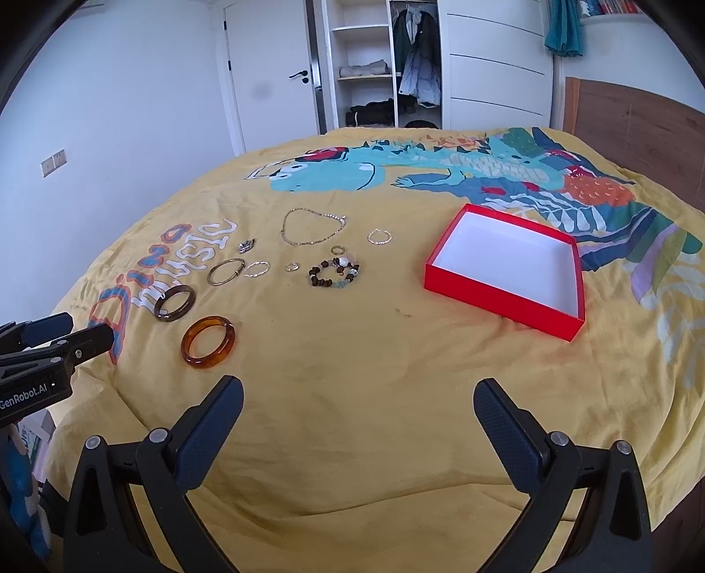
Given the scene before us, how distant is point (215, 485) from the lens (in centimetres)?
17.4

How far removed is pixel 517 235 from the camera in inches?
15.89

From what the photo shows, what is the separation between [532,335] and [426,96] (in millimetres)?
1629

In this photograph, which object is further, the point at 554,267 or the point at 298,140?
the point at 298,140

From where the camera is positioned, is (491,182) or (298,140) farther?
(298,140)

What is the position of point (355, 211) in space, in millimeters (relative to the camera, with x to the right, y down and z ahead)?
(-5, -172, 505)

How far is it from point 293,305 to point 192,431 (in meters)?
0.273

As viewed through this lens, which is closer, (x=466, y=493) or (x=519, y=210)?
(x=466, y=493)

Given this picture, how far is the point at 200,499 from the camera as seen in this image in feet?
0.523

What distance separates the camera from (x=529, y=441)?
59 mm

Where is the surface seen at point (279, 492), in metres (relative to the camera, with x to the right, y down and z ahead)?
(-0.065, 0.157, 0.176)

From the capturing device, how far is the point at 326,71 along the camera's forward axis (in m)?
1.201

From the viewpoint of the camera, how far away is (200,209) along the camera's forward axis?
2.065 ft

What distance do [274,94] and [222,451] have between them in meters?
2.419

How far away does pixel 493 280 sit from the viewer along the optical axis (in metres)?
0.337

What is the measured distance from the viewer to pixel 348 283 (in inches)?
14.02

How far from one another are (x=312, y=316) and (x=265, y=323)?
5.8cm

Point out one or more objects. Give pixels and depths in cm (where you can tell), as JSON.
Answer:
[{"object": "wooden headboard", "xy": [634, 132]}, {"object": "chain necklace", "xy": [313, 226]}, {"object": "amber bangle", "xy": [208, 342]}, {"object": "red box", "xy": [506, 268], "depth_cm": 35.4}, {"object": "dark brown bangle", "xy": [175, 303]}, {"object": "beaded bracelet", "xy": [334, 273]}]
